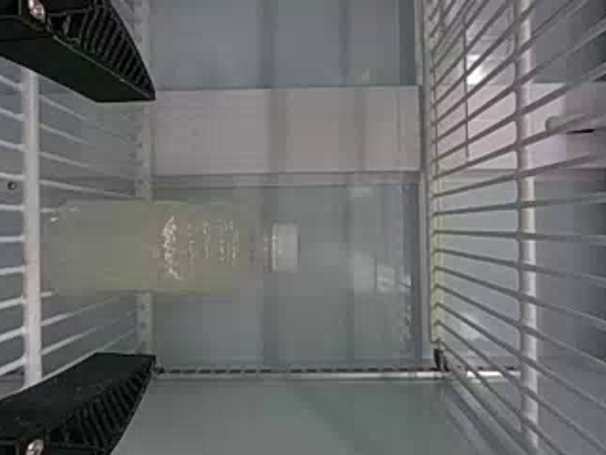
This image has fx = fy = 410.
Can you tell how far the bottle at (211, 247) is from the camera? 9.7 in.
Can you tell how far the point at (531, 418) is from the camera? 8.9 in.
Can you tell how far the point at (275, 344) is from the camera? 16.7 in.
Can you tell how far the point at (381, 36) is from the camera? 16.3 in.
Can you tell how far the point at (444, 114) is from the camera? 14.0 in.
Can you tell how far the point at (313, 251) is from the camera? 16.6 in.
